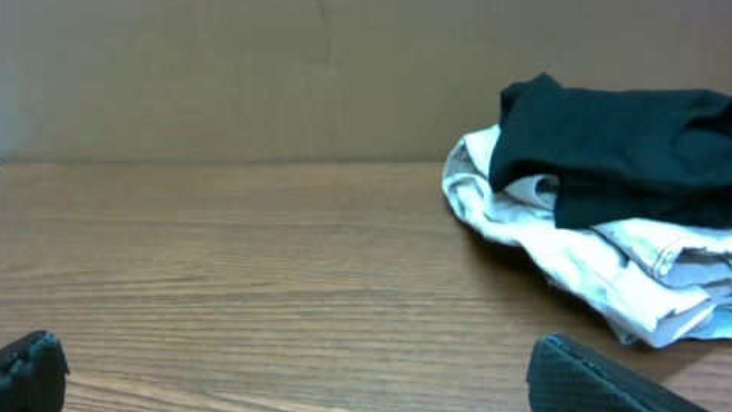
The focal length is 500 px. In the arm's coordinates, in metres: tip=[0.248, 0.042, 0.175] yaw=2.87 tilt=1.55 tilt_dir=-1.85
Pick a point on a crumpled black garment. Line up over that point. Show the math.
Crumpled black garment: pixel (639, 155)
Where the gripper would land: below the image
Offset right in the image ≈ 0.230 m
Offset up in the image ≈ 0.245 m
Image right, in the arm's axes = (cos(yaw), sin(yaw)) = (cos(2.87), sin(2.87)) = (-0.963, 0.268)
Image up, in the arm's axes = (-sin(yaw), cos(yaw)) = (-0.268, -0.963)
Move = offset right * image right + offset up * image up = 0.230 * (-0.963, 0.268) + 0.245 * (-0.268, -0.963) = (-0.287, -0.174) m
New position = tip + move = (0.248, 0.042) + (-0.287, -0.174) = (-0.039, -0.132) m
Distance to move = sqrt((-0.287)^2 + (-0.174)^2) = 0.336 m
Lined up to begin with (within 0.02 m)? 0.336 >= 0.02, so no
